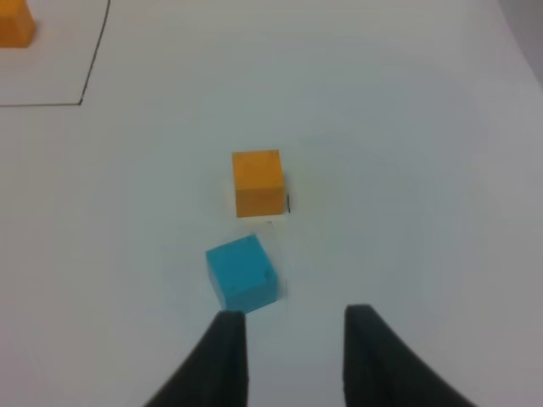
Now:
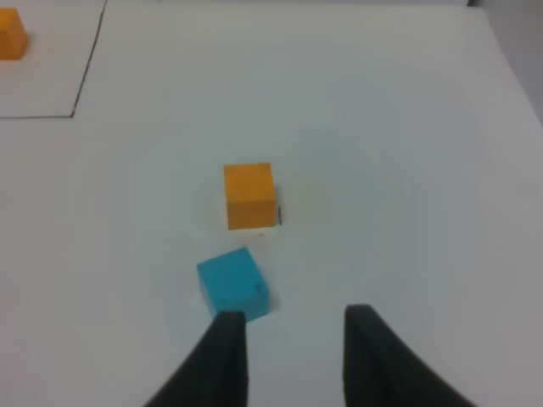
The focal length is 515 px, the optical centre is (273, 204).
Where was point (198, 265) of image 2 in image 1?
[207, 253]
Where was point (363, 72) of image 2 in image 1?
[373, 58]
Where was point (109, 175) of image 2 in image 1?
[117, 162]
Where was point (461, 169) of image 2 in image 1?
[472, 156]
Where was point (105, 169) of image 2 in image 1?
[114, 156]
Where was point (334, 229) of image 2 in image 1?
[343, 216]
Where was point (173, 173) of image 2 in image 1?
[181, 160]
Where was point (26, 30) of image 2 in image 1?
[33, 17]
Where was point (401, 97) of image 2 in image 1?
[411, 84]
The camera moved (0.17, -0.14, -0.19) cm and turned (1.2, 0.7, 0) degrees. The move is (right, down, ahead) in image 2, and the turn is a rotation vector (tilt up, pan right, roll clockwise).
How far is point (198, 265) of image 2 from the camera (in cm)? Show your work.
Match in image 1: (207, 253)
Lens distortion: small
With the camera's turn undone = (207, 253) rotated by (-1.2, -0.7, 0) degrees = (200, 264)
Disparity in x = 200 - 198 = 2 px, too small to triangulate
Estimated depth ≈ 37.6 cm
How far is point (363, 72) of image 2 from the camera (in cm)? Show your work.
Match in image 1: (373, 58)
Lens distortion: small
With the camera's turn undone = (373, 58) rotated by (-1.2, -0.7, 0) degrees = (366, 70)
Disparity in x = 366 - 363 = 3 px, too small to triangulate
Estimated depth ≈ 59.6 cm
